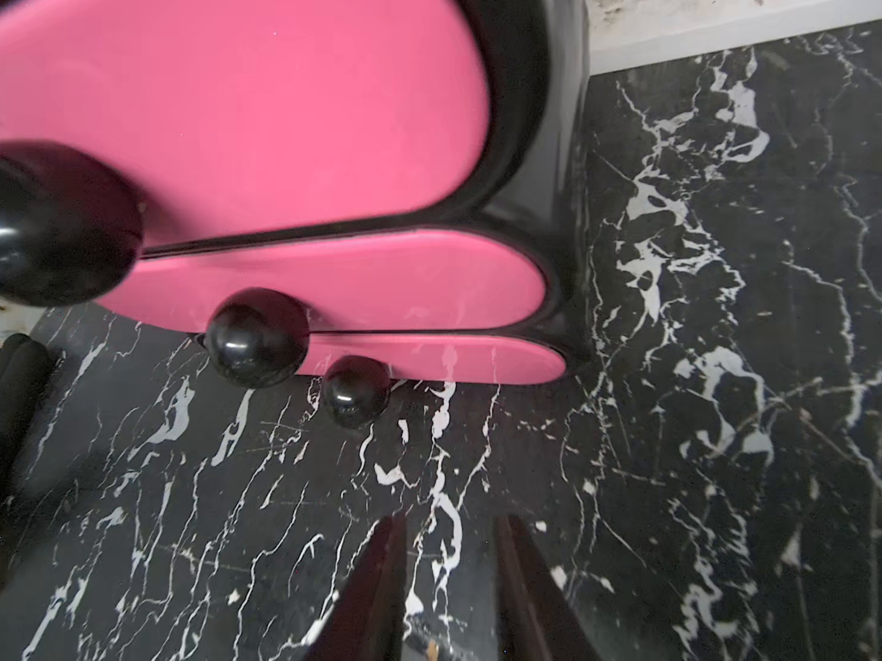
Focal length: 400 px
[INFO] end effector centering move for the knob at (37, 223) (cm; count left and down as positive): [7.4, -6.8]
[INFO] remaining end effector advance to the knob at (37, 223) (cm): 0.7
